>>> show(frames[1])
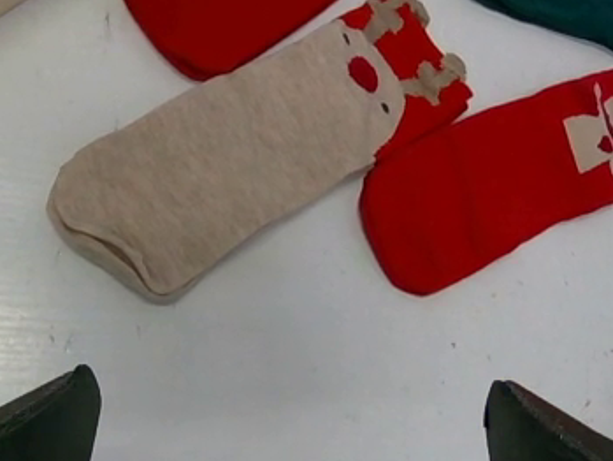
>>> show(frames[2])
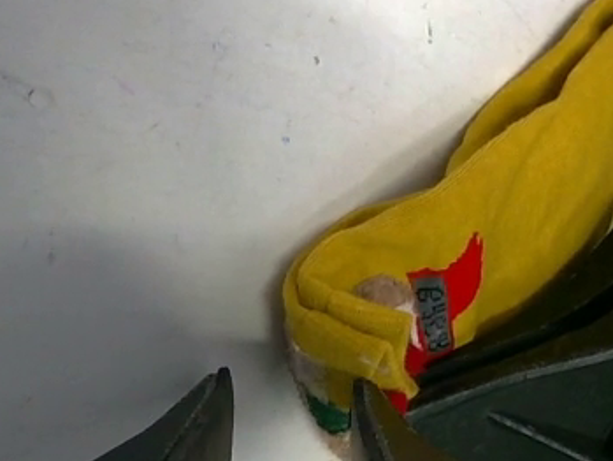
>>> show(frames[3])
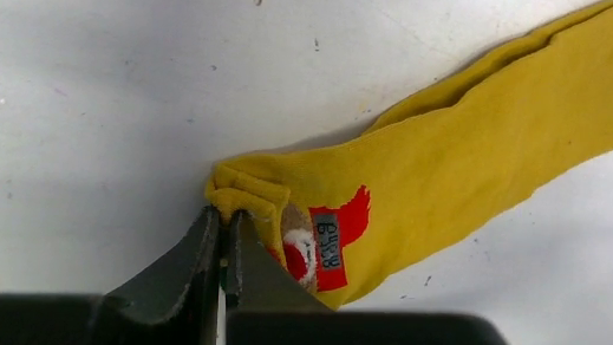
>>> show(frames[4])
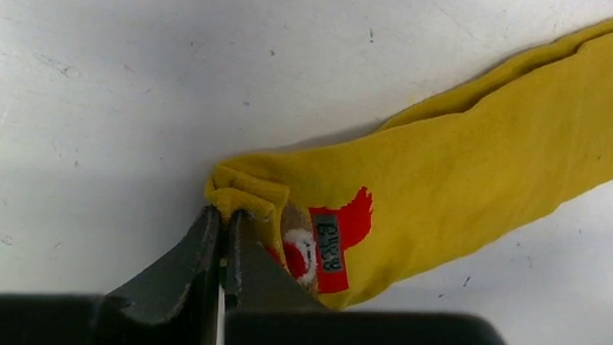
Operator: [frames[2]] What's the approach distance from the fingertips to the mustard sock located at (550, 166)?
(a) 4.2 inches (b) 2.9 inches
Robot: b
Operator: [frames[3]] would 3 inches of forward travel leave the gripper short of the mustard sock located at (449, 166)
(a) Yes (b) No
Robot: b
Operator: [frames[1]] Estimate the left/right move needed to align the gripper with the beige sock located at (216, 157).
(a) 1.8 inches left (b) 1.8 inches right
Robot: a
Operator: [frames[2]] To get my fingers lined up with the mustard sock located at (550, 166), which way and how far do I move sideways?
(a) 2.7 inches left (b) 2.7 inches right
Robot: b
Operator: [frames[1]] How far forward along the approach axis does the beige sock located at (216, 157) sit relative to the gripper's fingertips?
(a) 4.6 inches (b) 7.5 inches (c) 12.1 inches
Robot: b
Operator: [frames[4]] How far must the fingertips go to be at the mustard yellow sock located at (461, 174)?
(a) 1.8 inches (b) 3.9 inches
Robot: b
